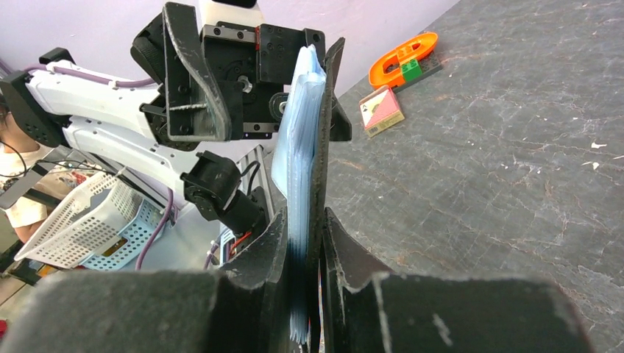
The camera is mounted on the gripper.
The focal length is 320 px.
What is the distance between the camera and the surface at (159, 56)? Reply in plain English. The depth of the surface at (159, 56) is 0.312 m.
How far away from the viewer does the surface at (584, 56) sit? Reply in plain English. In camera coordinates, the surface at (584, 56) has a depth of 0.379 m.
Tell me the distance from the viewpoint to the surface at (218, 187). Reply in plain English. The surface at (218, 187) lies at roughly 0.485 m from the camera.
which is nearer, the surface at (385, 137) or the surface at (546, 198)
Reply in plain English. In the depth comparison of the surface at (385, 137) and the surface at (546, 198), the closer one is the surface at (546, 198).
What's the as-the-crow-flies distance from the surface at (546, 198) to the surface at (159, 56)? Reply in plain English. From the surface at (546, 198) to the surface at (159, 56) it is 0.395 m.
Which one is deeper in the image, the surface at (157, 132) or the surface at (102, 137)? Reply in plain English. When the surface at (102, 137) and the surface at (157, 132) are compared by camera distance, the farther is the surface at (102, 137).
